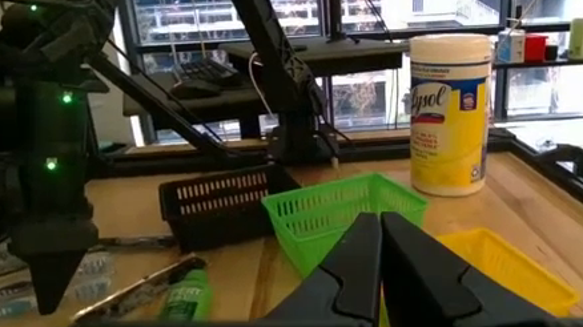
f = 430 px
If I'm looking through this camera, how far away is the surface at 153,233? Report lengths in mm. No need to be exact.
563
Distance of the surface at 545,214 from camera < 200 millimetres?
no
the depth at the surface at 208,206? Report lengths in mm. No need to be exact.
582
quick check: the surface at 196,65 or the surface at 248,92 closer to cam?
surface at 248,92
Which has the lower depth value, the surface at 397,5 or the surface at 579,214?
surface at 579,214
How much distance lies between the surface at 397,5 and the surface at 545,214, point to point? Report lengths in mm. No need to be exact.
3172
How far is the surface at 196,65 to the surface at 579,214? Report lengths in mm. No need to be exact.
1064
